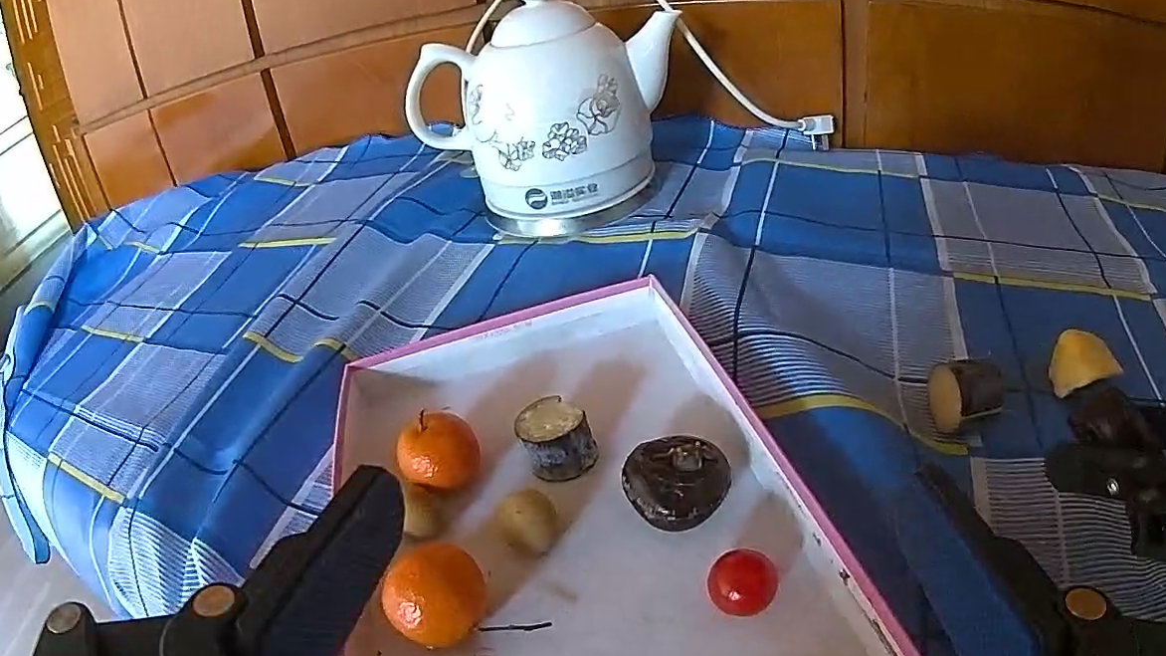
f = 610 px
<question>Would a right-to-left scan of this photo reach the red fruit at (742, 582) before the white kettle? Answer in JSON.</question>
<answer>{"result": "yes"}</answer>
<question>From the camera's view, which side of the red fruit at (742, 582) should I push, left or right, to slide it toward the white kettle? Answer in JSON.</question>
<answer>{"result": "right"}</answer>
<question>If the camera's view of one object were obstructed by the other after lining them up, which would be getting obstructed, the white kettle or the dark round fruit at (675, 481)? Answer in JSON.</question>
<answer>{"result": "the white kettle"}</answer>
<question>Scanning upward from the bottom edge of the image, which of the white kettle or the dark round fruit at (675, 481) do you hit first? Answer in JSON.</question>
<answer>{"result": "the dark round fruit"}</answer>
<question>Imagine walking toward the camera from a point far beyond both objects along its line of sight. Which would you reach first, the dark round fruit at (675, 481) or the white kettle? Answer in JSON.</question>
<answer>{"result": "the white kettle"}</answer>
